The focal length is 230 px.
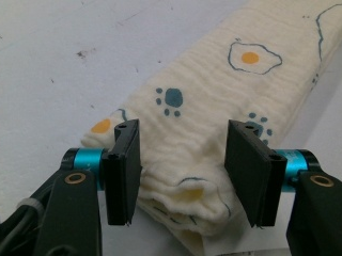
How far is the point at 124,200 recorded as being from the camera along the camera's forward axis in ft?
0.228

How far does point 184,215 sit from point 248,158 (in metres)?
0.031

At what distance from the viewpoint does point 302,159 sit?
0.259 feet

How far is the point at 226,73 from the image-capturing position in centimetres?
12.0

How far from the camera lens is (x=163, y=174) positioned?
0.087 m

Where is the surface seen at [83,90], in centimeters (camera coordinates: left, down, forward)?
(5.3, -2.3, 13.8)

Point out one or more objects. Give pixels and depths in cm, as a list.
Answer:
- cloth (202,96): 10.9 cm

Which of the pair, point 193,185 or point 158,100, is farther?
point 158,100

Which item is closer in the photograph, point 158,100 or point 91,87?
point 158,100

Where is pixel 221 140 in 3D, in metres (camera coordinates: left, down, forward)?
(-0.021, 0.005, 0.100)

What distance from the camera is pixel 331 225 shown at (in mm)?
53

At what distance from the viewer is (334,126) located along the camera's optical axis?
0.480 ft

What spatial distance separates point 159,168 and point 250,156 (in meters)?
0.033

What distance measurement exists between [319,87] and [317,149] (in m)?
0.052

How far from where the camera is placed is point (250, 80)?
11.8cm

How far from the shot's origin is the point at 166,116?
10.2 cm

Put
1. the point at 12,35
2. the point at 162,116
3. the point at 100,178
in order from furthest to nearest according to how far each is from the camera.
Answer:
the point at 12,35, the point at 162,116, the point at 100,178

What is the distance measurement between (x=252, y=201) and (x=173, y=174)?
0.094 ft
